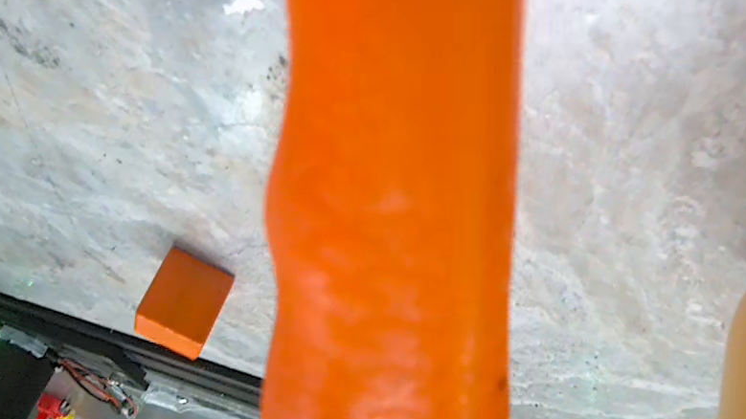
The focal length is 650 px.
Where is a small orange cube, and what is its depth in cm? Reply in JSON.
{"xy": [178, 311], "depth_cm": 25.9}
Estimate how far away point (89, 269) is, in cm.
33.9
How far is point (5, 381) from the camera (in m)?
0.47
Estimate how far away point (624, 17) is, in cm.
11.0
